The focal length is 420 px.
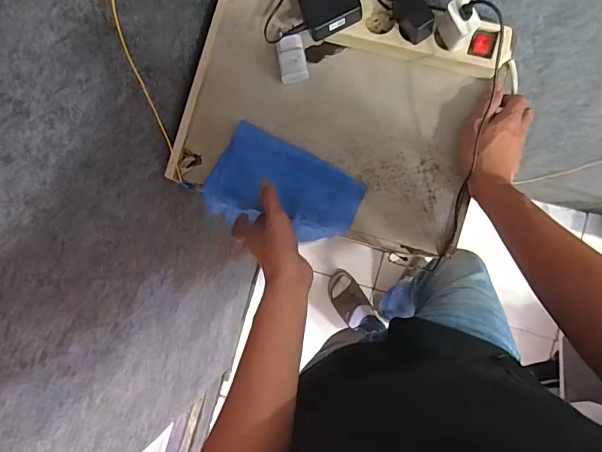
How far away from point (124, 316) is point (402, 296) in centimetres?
72.8

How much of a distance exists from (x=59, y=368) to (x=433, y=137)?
1.754ft

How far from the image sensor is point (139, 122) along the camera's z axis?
50.2 centimetres

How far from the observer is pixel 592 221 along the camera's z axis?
4.340 ft

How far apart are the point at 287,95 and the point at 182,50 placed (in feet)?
0.49

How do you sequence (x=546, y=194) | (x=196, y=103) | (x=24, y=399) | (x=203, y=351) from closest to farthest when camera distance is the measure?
1. (x=24, y=399)
2. (x=196, y=103)
3. (x=203, y=351)
4. (x=546, y=194)

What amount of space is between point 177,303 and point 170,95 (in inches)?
16.01

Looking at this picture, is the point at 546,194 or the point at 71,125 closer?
the point at 71,125

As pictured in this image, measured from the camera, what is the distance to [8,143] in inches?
13.22

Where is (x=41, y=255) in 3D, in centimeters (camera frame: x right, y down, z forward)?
(-25.2, 2.9, 40.8)

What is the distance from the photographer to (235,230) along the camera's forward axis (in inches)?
22.55

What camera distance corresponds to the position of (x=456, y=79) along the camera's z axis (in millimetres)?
544

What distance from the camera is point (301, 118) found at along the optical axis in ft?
1.85

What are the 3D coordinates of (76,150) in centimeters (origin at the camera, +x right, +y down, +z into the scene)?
(-22.1, -7.4, 41.3)

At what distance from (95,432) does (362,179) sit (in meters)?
0.53

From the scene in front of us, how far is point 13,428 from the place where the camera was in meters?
0.44

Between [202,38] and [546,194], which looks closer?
[202,38]

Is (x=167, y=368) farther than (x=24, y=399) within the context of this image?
Yes

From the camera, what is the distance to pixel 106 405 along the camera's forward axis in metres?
0.62

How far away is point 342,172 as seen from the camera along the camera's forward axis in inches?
21.61

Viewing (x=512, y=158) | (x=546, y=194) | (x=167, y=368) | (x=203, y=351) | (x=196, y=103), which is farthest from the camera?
(x=546, y=194)

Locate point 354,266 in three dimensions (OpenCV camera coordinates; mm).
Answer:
(180, 138, 1413)

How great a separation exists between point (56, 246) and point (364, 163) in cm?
37.1
